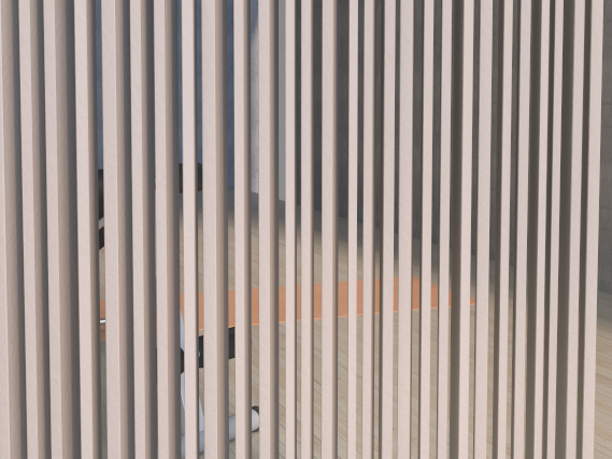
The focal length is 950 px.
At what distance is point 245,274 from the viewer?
116 cm

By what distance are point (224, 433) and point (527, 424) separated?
0.46m

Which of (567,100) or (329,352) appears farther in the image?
(567,100)

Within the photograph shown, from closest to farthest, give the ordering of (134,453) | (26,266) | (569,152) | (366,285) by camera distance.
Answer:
(26,266) → (134,453) → (366,285) → (569,152)

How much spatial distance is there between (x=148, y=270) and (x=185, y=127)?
0.57 feet

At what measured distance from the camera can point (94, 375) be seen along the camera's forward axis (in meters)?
1.11

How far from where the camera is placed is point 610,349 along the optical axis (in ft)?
11.7

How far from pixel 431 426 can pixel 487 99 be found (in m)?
1.68

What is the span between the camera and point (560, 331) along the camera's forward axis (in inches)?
54.2

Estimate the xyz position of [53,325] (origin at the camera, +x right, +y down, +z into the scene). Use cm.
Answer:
(-28, 11, 108)

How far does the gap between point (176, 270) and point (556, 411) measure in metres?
0.62

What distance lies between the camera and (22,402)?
3.61ft

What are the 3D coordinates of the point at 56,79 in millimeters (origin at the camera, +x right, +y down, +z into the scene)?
(-272, -165, 1041)

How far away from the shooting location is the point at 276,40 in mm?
1168

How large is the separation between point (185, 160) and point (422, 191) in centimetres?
32

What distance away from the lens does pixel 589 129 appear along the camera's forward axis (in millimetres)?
1311

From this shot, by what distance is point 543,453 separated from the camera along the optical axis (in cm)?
139

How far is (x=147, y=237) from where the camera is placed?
112cm

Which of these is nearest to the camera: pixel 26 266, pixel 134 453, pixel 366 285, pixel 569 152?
pixel 26 266

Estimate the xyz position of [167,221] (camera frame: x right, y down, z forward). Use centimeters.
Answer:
(-16, -1, 111)

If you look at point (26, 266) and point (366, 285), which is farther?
point (366, 285)

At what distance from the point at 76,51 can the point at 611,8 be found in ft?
12.7

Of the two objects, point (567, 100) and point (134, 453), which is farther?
point (567, 100)
